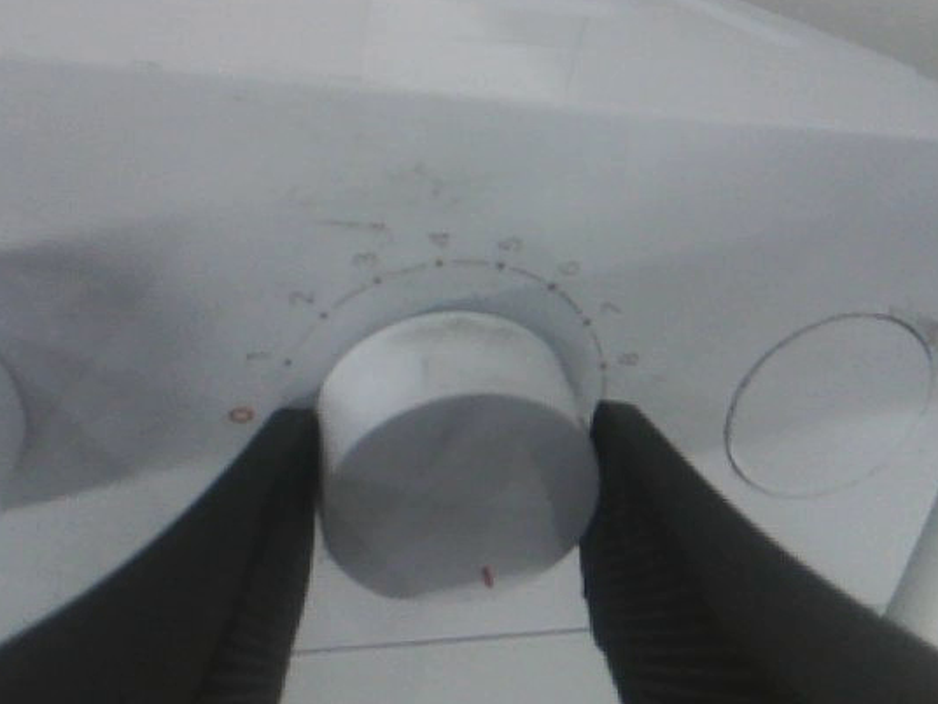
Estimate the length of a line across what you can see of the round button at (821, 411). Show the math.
Actual size ≈ 3.3 cm
Endpoints: (749, 484), (907, 326)
Size in the image = √((907 − 749)² + (484 − 326)²) = 223 px
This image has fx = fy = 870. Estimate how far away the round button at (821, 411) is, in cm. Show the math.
Depth = focal length × actual size / size in the image = 870 × 3.3 / 223 = 12.9 cm
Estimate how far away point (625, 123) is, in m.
0.104
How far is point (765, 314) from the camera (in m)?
0.121
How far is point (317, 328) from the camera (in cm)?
10.9
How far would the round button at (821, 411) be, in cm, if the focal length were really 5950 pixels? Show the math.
Depth = focal length × actual size / size in the image = 5950 × 3.3 / 223 = 88.0 cm
